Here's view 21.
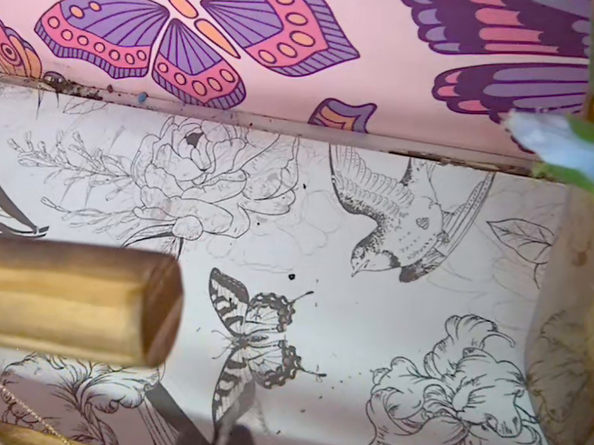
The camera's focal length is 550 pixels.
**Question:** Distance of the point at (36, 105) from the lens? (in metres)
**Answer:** The camera is separated from the point at (36, 105) by 0.485 meters.

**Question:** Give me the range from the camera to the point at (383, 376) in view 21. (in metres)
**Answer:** Seen from the camera, the point at (383, 376) in view 21 lies at a depth of 0.329 meters.

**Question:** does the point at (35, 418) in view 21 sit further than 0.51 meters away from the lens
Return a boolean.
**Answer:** false

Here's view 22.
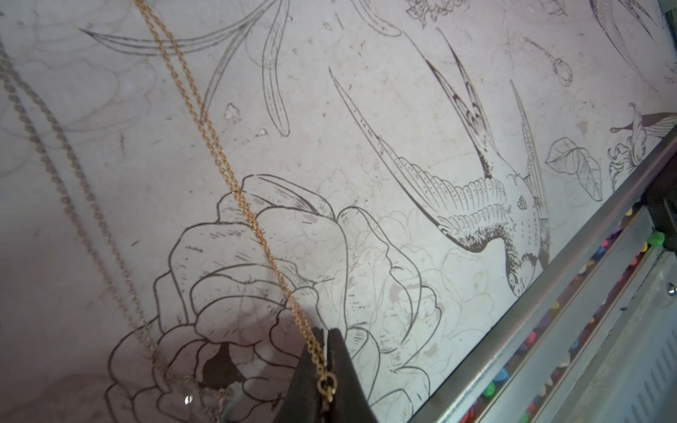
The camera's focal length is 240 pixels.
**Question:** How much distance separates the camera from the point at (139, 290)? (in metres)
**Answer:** In this image, the depth of the point at (139, 290) is roughly 0.085 meters.

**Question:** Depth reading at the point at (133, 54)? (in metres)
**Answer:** The camera is separated from the point at (133, 54) by 0.090 meters.

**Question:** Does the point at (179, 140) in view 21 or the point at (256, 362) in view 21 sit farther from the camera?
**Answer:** When the point at (179, 140) in view 21 and the point at (256, 362) in view 21 are compared by camera distance, the farther is the point at (179, 140) in view 21.

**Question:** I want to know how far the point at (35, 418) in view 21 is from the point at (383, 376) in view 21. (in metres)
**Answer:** The vector from the point at (35, 418) in view 21 to the point at (383, 376) in view 21 has a length of 0.208 meters.

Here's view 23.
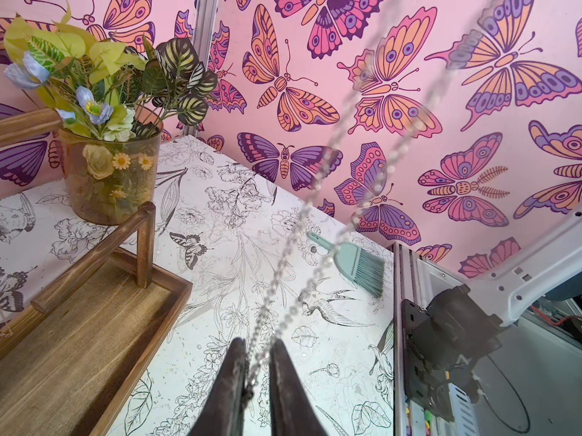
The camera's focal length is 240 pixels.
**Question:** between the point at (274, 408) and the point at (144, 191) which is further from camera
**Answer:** Of the point at (274, 408) and the point at (144, 191), the camera is farther from the point at (144, 191).

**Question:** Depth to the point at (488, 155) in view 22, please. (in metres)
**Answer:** Relative to the camera, the point at (488, 155) in view 22 sits at a depth of 0.145 meters.

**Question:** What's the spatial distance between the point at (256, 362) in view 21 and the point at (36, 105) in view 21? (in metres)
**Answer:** A string stretched from the point at (256, 362) in view 21 to the point at (36, 105) in view 21 would measure 0.320 meters.

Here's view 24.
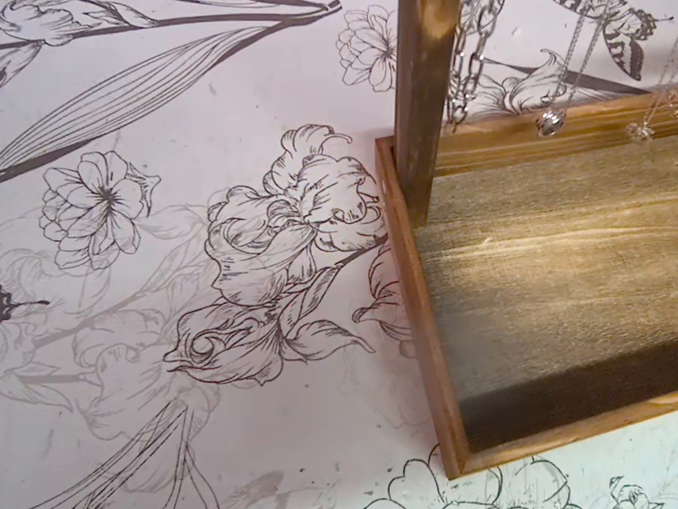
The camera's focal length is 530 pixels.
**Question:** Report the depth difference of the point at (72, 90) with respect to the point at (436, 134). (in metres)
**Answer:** Depth-wise, the point at (72, 90) exceeds the point at (436, 134) by 0.121 meters.

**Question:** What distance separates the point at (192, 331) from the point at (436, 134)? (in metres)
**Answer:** From the point at (192, 331) to the point at (436, 134) it is 0.143 meters.

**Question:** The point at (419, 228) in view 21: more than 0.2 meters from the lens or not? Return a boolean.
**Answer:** true

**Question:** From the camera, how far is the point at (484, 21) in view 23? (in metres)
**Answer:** From the lens, the point at (484, 21) in view 23 is about 0.506 meters away.

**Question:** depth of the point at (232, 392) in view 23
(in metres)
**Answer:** Relative to the camera, the point at (232, 392) in view 23 sits at a depth of 0.066 meters.

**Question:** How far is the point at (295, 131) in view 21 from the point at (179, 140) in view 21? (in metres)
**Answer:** Measured in 3D, the distance from the point at (295, 131) in view 21 to the point at (179, 140) in view 21 is 0.095 meters.

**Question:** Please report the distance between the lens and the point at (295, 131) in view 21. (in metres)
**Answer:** From the lens, the point at (295, 131) in view 21 is about 0.450 meters away.

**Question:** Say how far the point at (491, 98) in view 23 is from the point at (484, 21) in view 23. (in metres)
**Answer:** A straight line from the point at (491, 98) in view 23 to the point at (484, 21) in view 23 would be 0.133 meters long.

